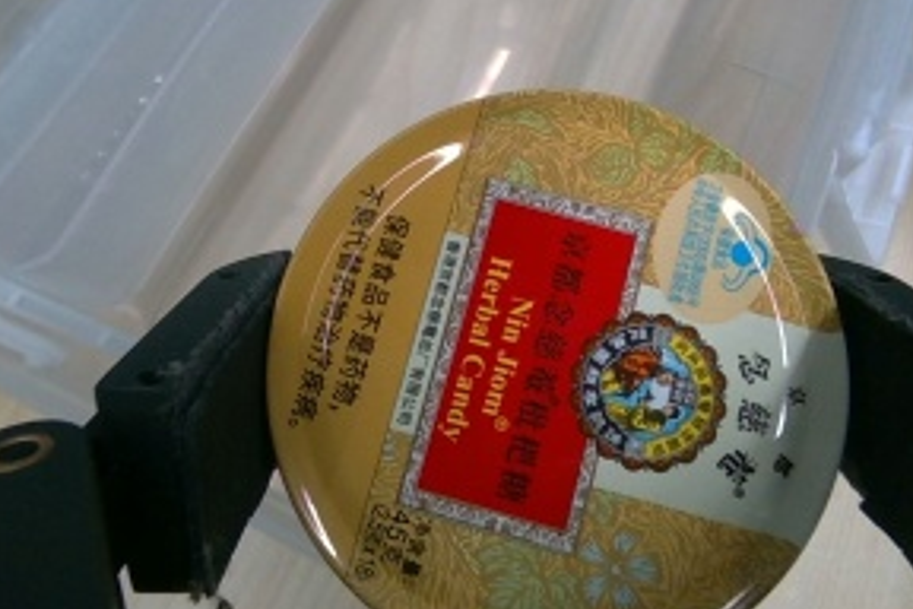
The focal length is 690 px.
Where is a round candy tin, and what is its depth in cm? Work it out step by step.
Position in the image: (559, 366)
Opposite edges: (271, 360), (844, 360)
Apparent size = 844 − 271 = 573 px
Physical size ≈ 6.6 cm
Distance from the camera = focal length × physical size / apparent size = 690 × 6.6 / 573 = 7.9 cm
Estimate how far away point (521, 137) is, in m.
0.080
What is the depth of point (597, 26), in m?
0.296
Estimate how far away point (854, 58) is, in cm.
17.1
